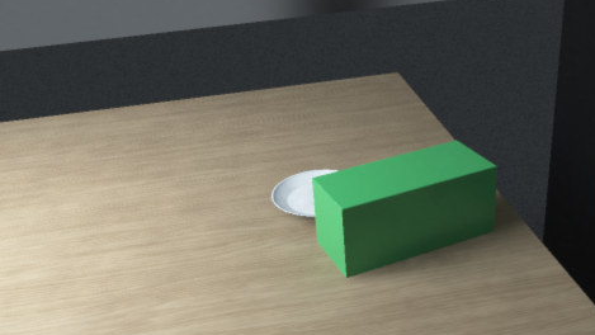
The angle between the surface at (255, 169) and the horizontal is 0°.
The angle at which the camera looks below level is 26°.
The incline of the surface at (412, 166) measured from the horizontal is 0°.
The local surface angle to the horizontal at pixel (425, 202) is 90°.
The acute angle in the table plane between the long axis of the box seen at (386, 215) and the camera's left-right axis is 21°.
